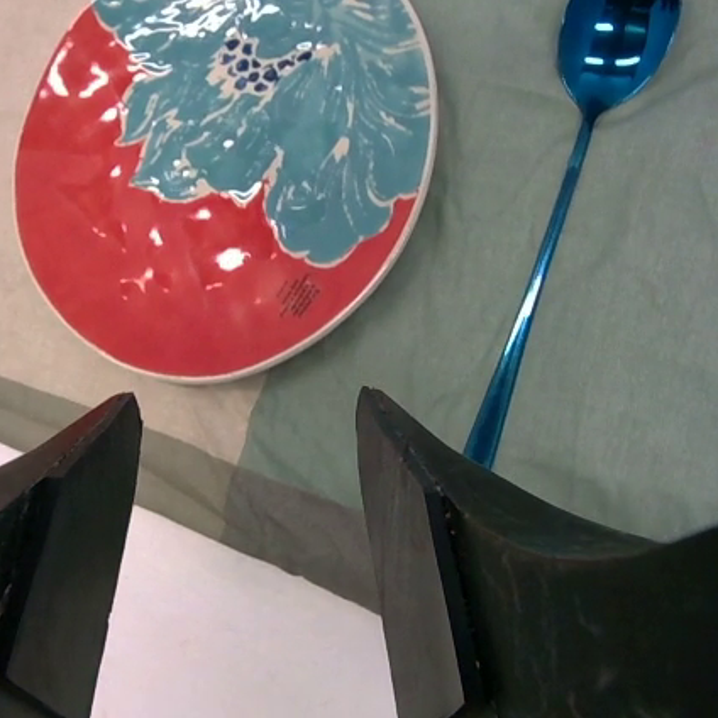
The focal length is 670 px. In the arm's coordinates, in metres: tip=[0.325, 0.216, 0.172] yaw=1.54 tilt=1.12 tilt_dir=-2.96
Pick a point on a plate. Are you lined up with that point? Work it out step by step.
Plate: at (224, 161)
Spot straight below the gripper: (392, 429)
Offset right in the image: about -0.070 m
Offset up in the image: about 0.125 m
Image right, in the arm's axes = (cos(yaw), sin(yaw)) = (cos(1.54), sin(1.54)) = (0.031, 1.000)
Image up, in the arm's axes = (-sin(yaw), cos(yaw)) = (-1.000, 0.031)
Move = offset right * image right + offset up * image up = -0.070 * (0.031, 1.000) + 0.125 * (-1.000, 0.031) = (-0.127, -0.066) m
Target = tip + move = (0.325, 0.216) + (-0.127, -0.066) = (0.198, 0.150) m
Length of the move = sqrt((-0.127)^2 + (-0.066)^2) = 0.143 m
Lined up (within 0.02 m)? 0.143 >= 0.02, so no
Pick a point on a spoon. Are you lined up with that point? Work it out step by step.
Spoon: at (624, 11)
Spot straight below the gripper: (392, 429)
Offset right in the image: about 0.099 m
Offset up in the image: about 0.144 m
Image right, in the arm's axes = (cos(yaw), sin(yaw)) = (cos(1.54), sin(1.54)) = (0.031, 1.000)
Image up, in the arm's axes = (-sin(yaw), cos(yaw)) = (-1.000, 0.031)
Move = offset right * image right + offset up * image up = 0.099 * (0.031, 1.000) + 0.144 * (-1.000, 0.031) = (-0.141, 0.103) m
Target = tip + move = (0.325, 0.216) + (-0.141, 0.103) = (0.184, 0.319) m
Length of the move = sqrt((-0.141)^2 + 0.103^2) = 0.175 m
Lined up (within 0.02 m)? 0.175 >= 0.02, so no
